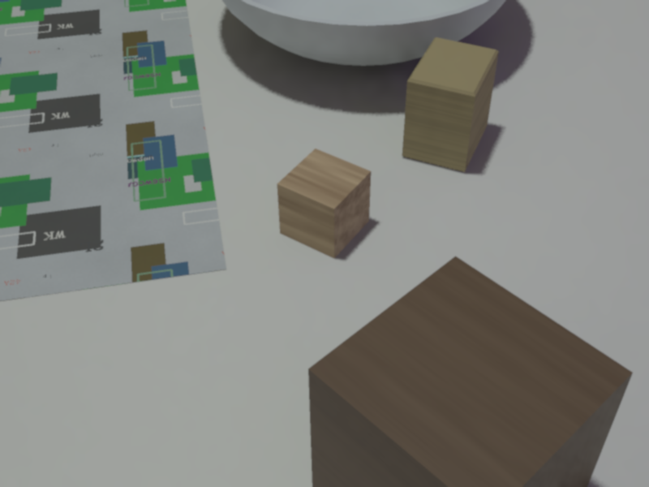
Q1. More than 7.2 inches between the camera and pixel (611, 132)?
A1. yes

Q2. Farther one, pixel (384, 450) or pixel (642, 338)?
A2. pixel (642, 338)

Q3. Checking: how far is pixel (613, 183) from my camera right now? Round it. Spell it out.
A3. fourteen inches

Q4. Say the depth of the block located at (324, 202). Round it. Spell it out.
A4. twelve inches

